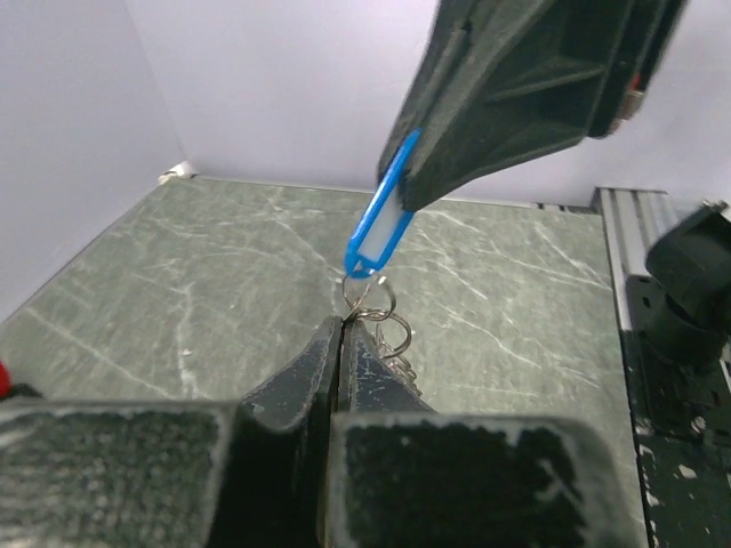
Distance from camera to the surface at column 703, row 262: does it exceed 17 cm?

yes

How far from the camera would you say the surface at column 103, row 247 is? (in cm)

65.5 cm

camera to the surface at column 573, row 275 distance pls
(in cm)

53.3 cm

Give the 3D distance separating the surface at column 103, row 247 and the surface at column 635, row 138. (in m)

0.766 m

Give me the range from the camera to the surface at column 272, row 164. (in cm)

79.1 cm

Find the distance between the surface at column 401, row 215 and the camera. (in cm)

12.8 cm

